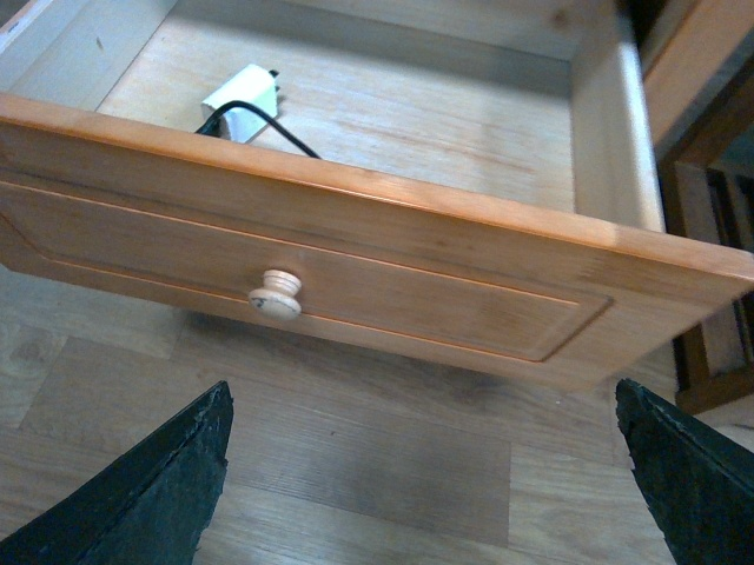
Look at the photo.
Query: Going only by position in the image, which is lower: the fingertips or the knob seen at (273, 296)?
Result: The fingertips are lower in the image.
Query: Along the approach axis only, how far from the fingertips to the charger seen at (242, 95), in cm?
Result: Roughly 25 centimeters.
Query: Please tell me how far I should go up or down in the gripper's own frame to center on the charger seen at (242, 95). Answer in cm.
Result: It's 3 centimeters up.
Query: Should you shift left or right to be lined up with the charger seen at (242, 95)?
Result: Pretty sure it's left.
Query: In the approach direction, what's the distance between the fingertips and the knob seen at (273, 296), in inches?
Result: It's 4 inches.
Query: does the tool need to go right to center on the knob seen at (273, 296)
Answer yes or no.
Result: No
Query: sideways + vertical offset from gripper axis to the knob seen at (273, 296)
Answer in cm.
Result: Move the gripper 6 centimeters left and 4 centimeters down.
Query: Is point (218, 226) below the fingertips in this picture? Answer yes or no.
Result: No.
